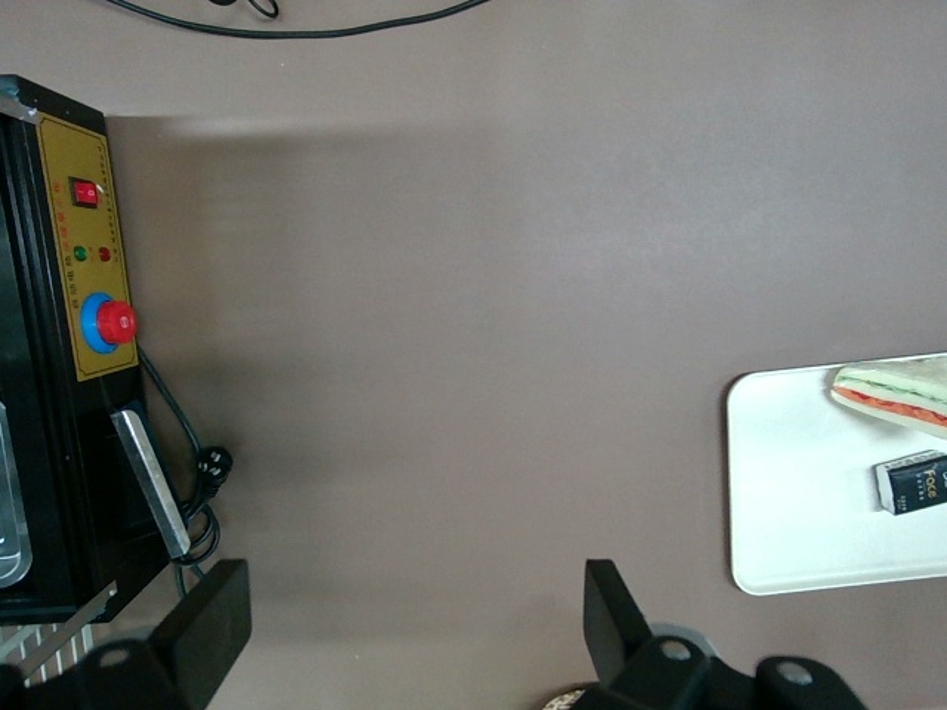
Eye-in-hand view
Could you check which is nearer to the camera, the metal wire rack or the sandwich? the metal wire rack
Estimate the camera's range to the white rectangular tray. around 61.9 centimetres
